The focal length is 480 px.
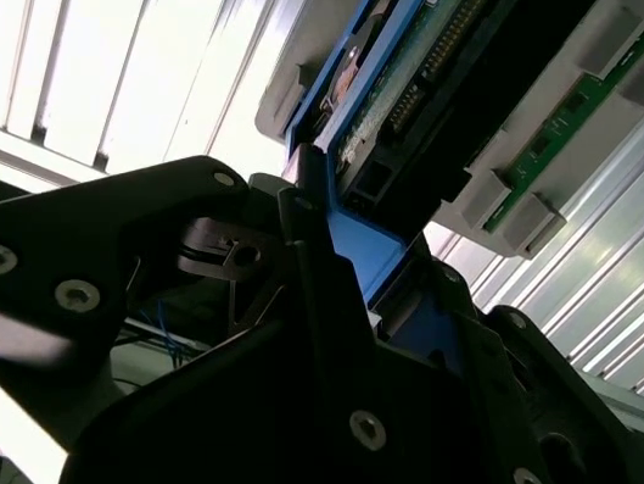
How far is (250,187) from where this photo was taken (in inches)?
4.60

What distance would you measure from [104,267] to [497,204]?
0.265 metres

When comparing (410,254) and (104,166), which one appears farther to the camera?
(104,166)

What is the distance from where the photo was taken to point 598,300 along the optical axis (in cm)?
37.7

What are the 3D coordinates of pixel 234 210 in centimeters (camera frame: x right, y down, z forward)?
(-2.0, -0.7, 10.8)

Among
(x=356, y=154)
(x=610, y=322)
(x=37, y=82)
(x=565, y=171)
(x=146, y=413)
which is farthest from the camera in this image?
(x=610, y=322)

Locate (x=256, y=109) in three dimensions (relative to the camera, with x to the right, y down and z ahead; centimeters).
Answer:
(-4.0, -8.1, 29.1)

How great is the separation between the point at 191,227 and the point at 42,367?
1.68 inches

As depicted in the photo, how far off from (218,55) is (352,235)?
195 mm

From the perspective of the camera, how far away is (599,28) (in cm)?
26.2

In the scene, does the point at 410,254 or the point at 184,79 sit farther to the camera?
the point at 184,79

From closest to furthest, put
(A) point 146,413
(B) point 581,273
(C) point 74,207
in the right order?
(A) point 146,413 → (C) point 74,207 → (B) point 581,273

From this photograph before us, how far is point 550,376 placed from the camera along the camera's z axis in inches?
4.26

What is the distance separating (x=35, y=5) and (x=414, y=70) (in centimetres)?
24.7

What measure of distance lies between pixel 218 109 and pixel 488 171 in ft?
0.569

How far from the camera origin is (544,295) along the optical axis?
37.3 cm

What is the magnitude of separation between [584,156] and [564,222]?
0.044 m

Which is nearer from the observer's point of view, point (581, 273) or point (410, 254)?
point (410, 254)

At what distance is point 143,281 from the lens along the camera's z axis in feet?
0.318

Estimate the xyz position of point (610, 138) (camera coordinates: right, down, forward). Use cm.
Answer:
(18.0, -6.5, 30.0)

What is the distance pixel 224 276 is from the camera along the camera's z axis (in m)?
0.108

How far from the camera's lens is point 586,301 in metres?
0.378

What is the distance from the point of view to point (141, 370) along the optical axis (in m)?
1.339
